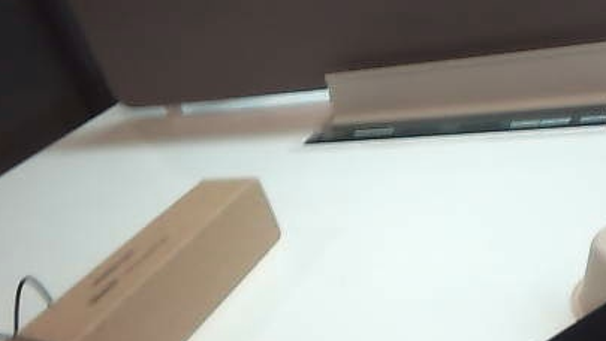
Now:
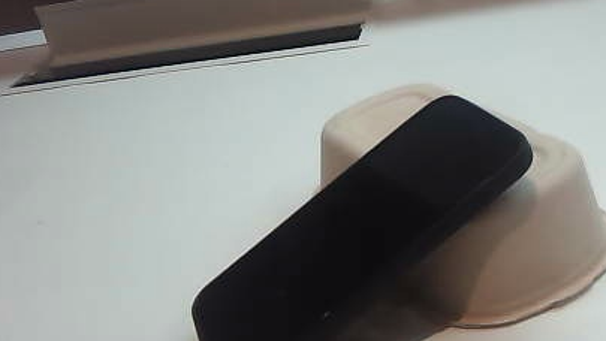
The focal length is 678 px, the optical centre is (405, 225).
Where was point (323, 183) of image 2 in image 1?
[589, 287]
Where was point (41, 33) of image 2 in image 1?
[326, 93]
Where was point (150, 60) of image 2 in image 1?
[417, 127]
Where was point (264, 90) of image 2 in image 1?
[521, 172]
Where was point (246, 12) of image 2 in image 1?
[503, 88]
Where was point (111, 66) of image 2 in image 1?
[384, 130]
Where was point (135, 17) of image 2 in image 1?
[406, 87]
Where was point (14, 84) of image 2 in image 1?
[307, 140]
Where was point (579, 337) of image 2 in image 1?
out of view
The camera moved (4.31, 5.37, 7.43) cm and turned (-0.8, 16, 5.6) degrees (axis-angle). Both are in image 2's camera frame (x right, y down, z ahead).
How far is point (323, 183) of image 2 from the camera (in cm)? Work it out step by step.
Same point in image 1: (589, 287)
Lens distortion: small
Without the rotation = (589, 287) rotated by (0.8, -16, -5.6) degrees = (400, 267)
Parallax in y = 267 - 183 = 84 px
Pixels from centre = 267 - 225 = 42 px
Depth = (focal length * move down - pixels from centre * move ahead) / parallax = (678 * 5.37 - 42 * 7.43) / 84 = (3640.86 - 312.06) / 84 = 3328.8 / 84 = 39.6 cm
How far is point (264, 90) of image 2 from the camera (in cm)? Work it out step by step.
Same point in image 1: (521, 172)
Lens distortion: small
Without the rotation = (521, 172) rotated by (0.8, -16, -5.6) degrees = (324, 161)
Parallax in y = 161 - 90 = 71 px
Pixels from centre = 161 - 225 = -64 px
Depth = (focal length * move down - pixels from centre * move ahead) / parallax = (678 * 5.37 - (-64) * 7.43) / 71 = (3640.86 - (-475.52)) / 71 = 4116.38 / 71 = 58.0 cm
